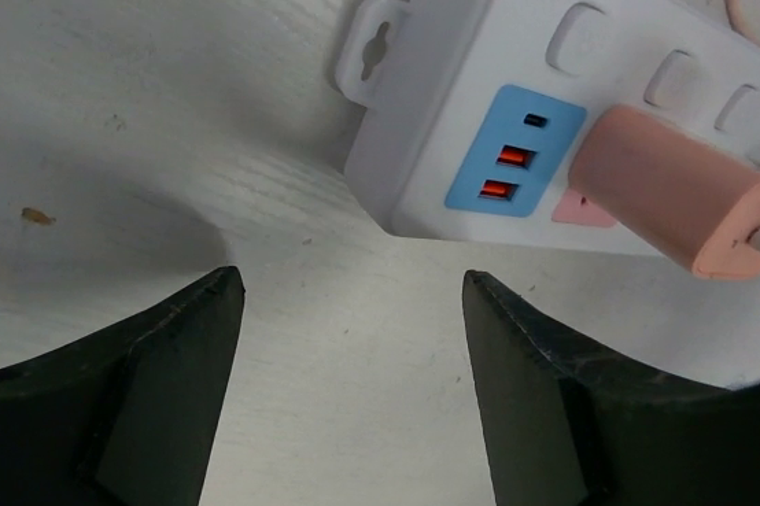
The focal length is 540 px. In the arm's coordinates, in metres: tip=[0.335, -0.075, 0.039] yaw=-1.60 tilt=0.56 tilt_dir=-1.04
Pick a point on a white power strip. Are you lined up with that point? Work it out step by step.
White power strip: at (524, 34)
Where the gripper would land: (318, 239)
Offset right in the image ≈ 0.038 m
Offset up in the image ≈ 0.065 m
Image right, in the arm's axes = (cos(yaw), sin(yaw)) = (cos(-1.60), sin(-1.60)) = (-0.029, -1.000)
Image up, in the arm's axes = (-sin(yaw), cos(yaw)) = (1.000, -0.029)
Move = offset right * image right + offset up * image up = 0.038 * (-0.029, -1.000) + 0.065 * (1.000, -0.029) = (0.064, -0.040) m
New position = tip + move = (0.335, -0.075) + (0.064, -0.040) = (0.399, -0.115) m
Length of the move = sqrt(0.064^2 + (-0.040)^2) = 0.075 m
Lined up (within 0.02 m)? 0.075 >= 0.02, so no
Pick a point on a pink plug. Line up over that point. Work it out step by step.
Pink plug: at (686, 196)
Where the gripper would land: (318, 239)
Offset right in the image ≈ 0.066 m
Offset up in the image ≈ 0.033 m
Image right, in the arm's axes = (cos(yaw), sin(yaw)) = (cos(-1.60), sin(-1.60)) = (-0.029, -1.000)
Image up, in the arm's axes = (-sin(yaw), cos(yaw)) = (1.000, -0.029)
Move = offset right * image right + offset up * image up = 0.066 * (-0.029, -1.000) + 0.033 * (1.000, -0.029) = (0.031, -0.067) m
New position = tip + move = (0.335, -0.075) + (0.031, -0.067) = (0.366, -0.142) m
Length of the move = sqrt(0.031^2 + (-0.067)^2) = 0.074 m
Already lined up (within 0.02 m)? 0.074 >= 0.02, so no
